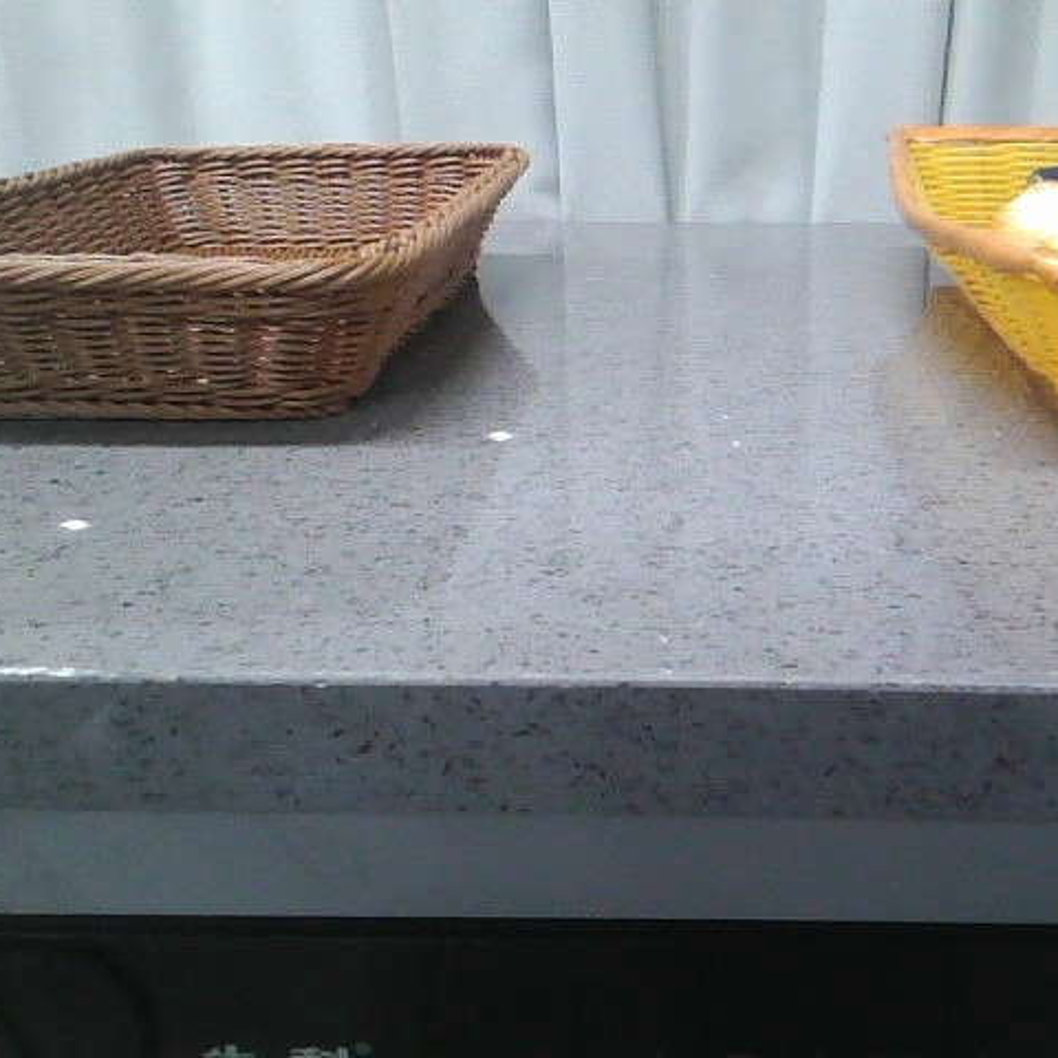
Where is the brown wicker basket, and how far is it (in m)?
(148, 281), 0.352 m
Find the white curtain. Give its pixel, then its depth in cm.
(618, 111), 79.9 cm
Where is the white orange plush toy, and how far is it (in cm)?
(1043, 212), 58.3 cm
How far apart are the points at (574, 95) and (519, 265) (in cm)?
13.4
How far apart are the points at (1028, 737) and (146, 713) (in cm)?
20.8
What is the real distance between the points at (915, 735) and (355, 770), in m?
0.134
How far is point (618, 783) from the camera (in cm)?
26.2
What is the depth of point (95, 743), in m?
0.260
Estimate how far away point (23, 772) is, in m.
0.264
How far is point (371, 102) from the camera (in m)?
0.813
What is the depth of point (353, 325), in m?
0.385
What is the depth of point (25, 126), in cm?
82.1
